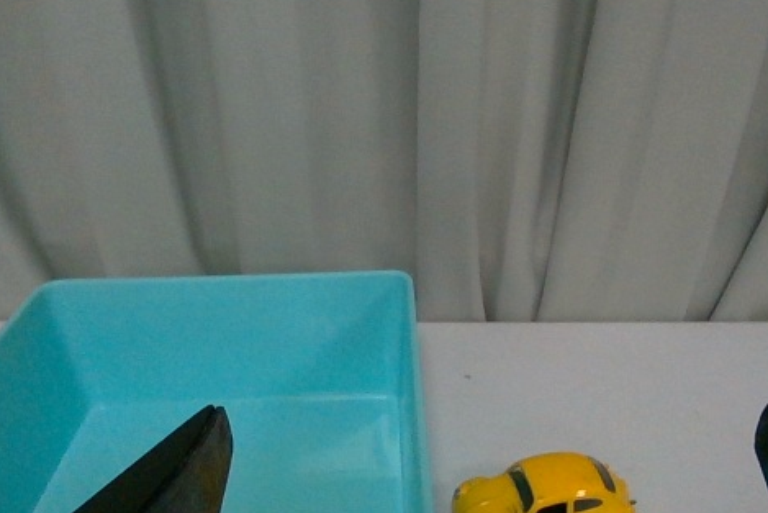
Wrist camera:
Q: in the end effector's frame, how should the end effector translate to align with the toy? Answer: 2.2in right, then 8.7in down
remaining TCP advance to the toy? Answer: About 6.7in
